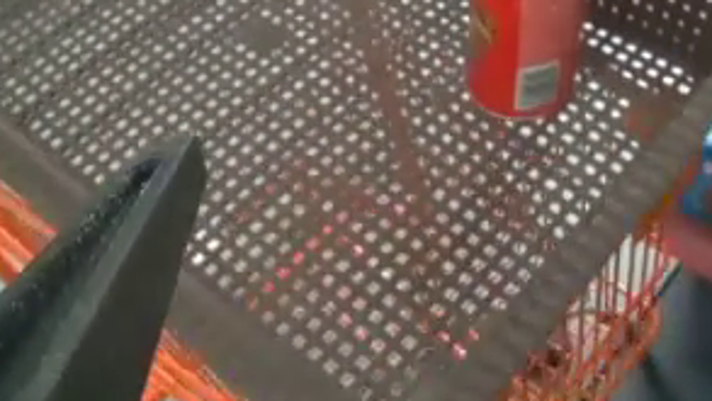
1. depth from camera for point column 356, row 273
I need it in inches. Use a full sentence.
Point column 356, row 273 has a depth from the camera of 16.2 in.
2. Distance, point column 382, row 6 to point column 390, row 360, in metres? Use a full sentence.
In the real scene, point column 382, row 6 and point column 390, row 360 are separated by 0.249 m, point to point.
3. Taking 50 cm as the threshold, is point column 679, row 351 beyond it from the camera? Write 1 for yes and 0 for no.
1
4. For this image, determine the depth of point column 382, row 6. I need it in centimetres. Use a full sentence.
The camera is separated from point column 382, row 6 by 52.4 cm.
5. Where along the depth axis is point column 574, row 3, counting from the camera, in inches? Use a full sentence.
Along the camera's viewing axis, point column 574, row 3 is 15.2 in out.
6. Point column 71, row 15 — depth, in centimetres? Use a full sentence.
In this image, the depth of point column 71, row 15 is roughly 54.9 cm.
